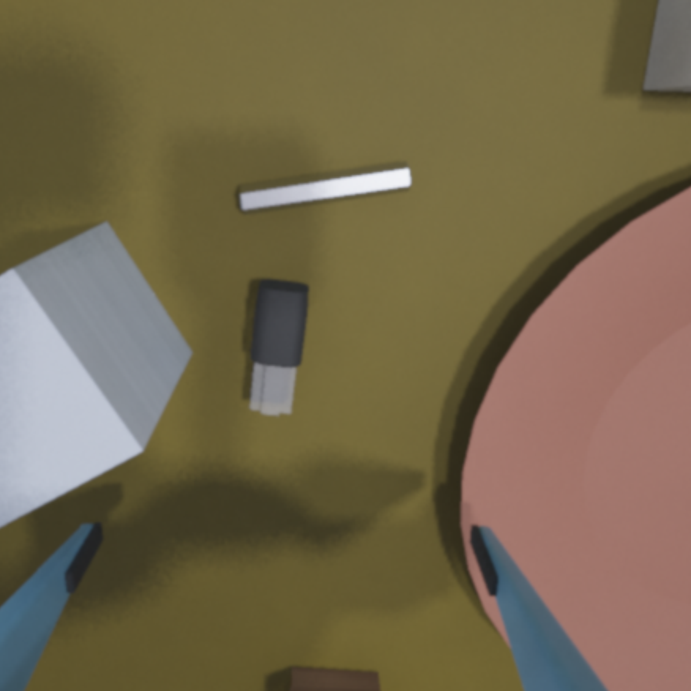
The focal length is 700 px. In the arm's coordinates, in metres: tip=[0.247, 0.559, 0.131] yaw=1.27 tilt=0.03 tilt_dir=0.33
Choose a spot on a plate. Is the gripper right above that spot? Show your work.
Plate: pixel (652, 448)
Spot straight below the gripper: (289, 468)
Error right in the picture ≈ 0.109 m
Error up in the picture ≈ 0.008 m
Picture right, in the arm's axes = (cos(yaw), sin(yaw)) = (cos(1.27), sin(1.27)) = (0.296, 0.955)
Picture up, in the arm's axes = (-sin(yaw), cos(yaw)) = (-0.955, 0.296)
Move = error right × picture right + error up × picture up = 0.109 × (0.296, 0.955) + 0.008 × (-0.955, 0.296) = (0.025, 0.106) m
Goal = tip + move = (0.247, 0.559) + (0.025, 0.106) = (0.272, 0.665) m
Distance to move = √(0.025² + 0.106²) = 0.109 m
Lined up (within 0.02 m)? 0.109 ≥ 0.02, so no
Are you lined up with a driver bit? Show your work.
Driver bit: pixel (325, 188)
Spot straight below the gripper: (289, 468)
Error right in the picture ≈ 0.011 m
Error up in the picture ≈ 0.085 m
Picture right, in the arm's axes = (cos(yaw), sin(yaw)) = (cos(1.27), sin(1.27)) = (0.296, 0.955)
Picture up, in the arm's axes = (-sin(yaw), cos(yaw)) = (-0.955, 0.296)
Move = error right × picture right + error up × picture up = 0.011 × (0.296, 0.955) + 0.085 × (-0.955, 0.296) = (-0.078, 0.036) m
Goal = tip + move = (0.247, 0.559) + (-0.078, 0.036) = (0.169, 0.595) m
Distance to move = √((-0.078)² + 0.036²) = 0.086 m
Lined up (within 0.02 m)? 0.086 ≥ 0.02, so no
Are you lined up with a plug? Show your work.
Plug: pixel (278, 343)
Spot straight below the gripper: (289, 468)
Error right in the picture ≈ -0.003 m
Error up in the picture ≈ 0.045 m
Picture right, in the arm's axes = (cos(yaw), sin(yaw)) = (cos(1.27), sin(1.27)) = (0.296, 0.955)
Picture up, in the arm's axes = (-sin(yaw), cos(yaw)) = (-0.955, 0.296)
Move = error right × picture right + error up × picture up = -0.003 × (0.296, 0.955) + 0.045 × (-0.955, 0.296) = (-0.044, 0.010) m
Goal = tip + move = (0.247, 0.559) + (-0.044, 0.010) = (0.203, 0.569) m
Distance to move = √((-0.044)² + 0.010²) = 0.045 m
Lined up (within 0.02 m)? 0.045 ≥ 0.02, so no
